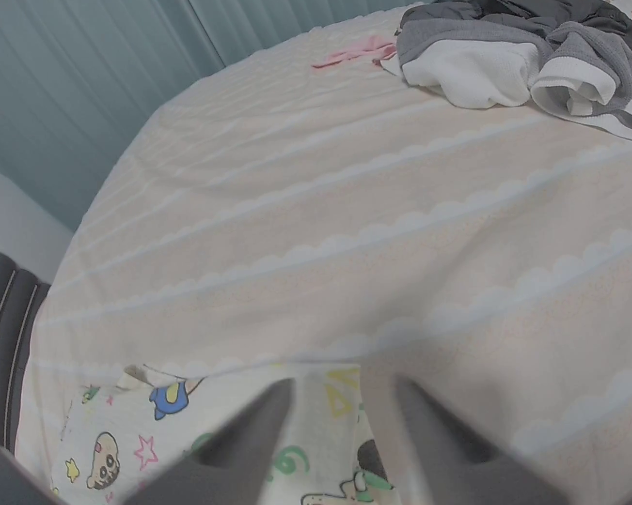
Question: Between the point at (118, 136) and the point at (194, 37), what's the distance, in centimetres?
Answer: 74.2 cm

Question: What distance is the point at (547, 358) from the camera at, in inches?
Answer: 3.7 in

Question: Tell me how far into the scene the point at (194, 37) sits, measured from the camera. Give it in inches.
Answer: 35.4 in

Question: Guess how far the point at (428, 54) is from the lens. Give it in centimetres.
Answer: 23.5 cm

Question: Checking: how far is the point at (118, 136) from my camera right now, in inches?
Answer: 47.2 in

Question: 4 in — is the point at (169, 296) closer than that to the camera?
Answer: no

